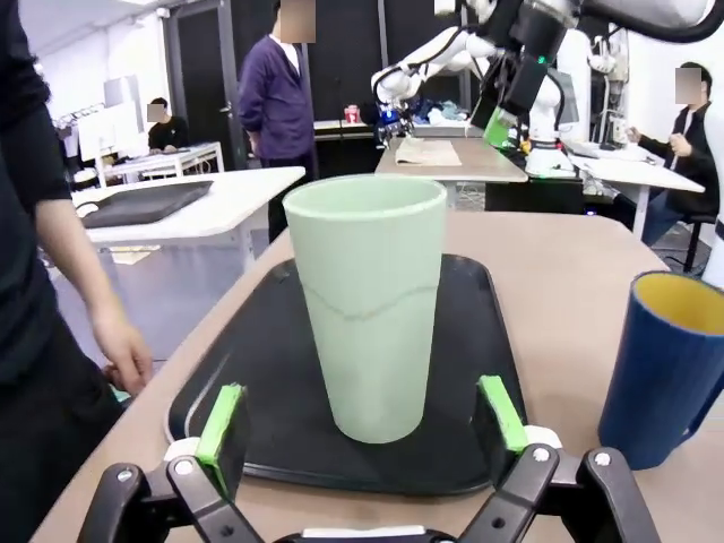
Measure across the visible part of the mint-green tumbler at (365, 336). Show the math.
True size: about 17.3 cm
Endpoints: (365, 175), (365, 441)
Apparent size = 441 - 175 = 266 px
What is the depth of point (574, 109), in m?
2.379
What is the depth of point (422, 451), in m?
0.253
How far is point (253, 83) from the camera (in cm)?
185.5
